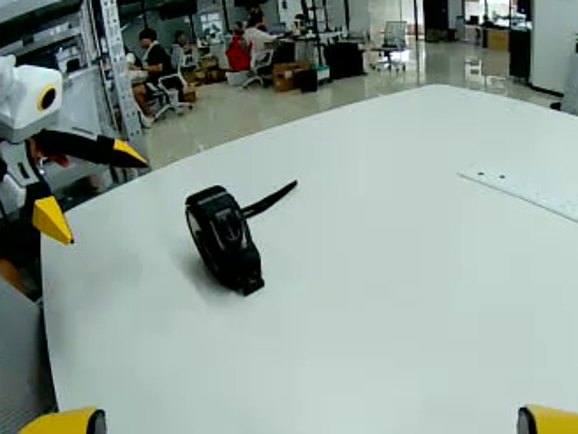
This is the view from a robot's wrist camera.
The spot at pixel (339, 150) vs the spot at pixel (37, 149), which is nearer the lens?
spot at pixel (37, 149)
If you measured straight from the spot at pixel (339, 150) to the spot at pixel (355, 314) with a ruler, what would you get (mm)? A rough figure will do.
399
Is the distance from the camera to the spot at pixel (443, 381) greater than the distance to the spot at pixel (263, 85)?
No.
